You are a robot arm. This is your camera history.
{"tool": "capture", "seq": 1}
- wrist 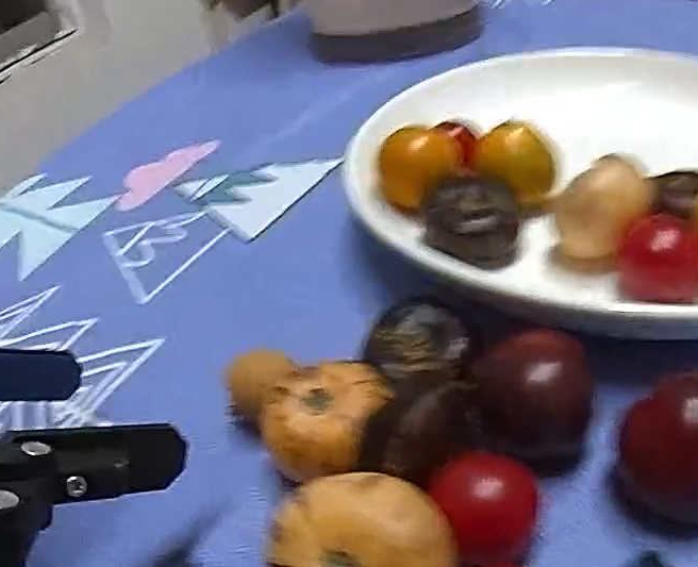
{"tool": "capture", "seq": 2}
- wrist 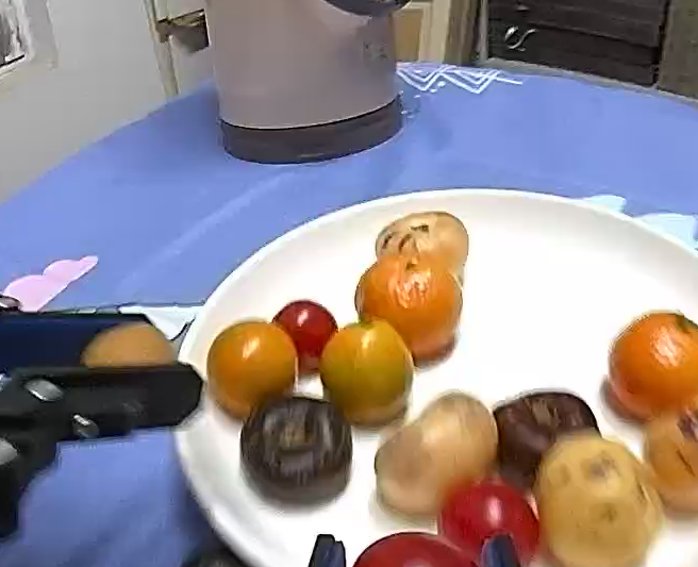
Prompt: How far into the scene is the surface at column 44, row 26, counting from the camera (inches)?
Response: 51.0

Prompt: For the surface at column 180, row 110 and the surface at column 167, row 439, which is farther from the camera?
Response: surface at column 180, row 110

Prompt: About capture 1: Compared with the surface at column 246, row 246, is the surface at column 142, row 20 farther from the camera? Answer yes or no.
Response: yes

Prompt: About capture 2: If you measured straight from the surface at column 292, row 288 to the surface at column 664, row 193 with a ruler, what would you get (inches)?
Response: 10.9

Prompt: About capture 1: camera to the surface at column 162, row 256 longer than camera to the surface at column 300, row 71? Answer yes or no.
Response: no

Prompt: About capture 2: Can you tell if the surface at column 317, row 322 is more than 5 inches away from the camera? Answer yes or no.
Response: yes

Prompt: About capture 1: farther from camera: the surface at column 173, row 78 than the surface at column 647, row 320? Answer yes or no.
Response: yes

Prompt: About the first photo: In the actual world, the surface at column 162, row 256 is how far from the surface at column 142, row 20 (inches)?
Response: 52.2

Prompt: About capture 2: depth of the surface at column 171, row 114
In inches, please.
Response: 25.3

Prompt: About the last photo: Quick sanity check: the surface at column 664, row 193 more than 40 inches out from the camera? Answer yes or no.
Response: no

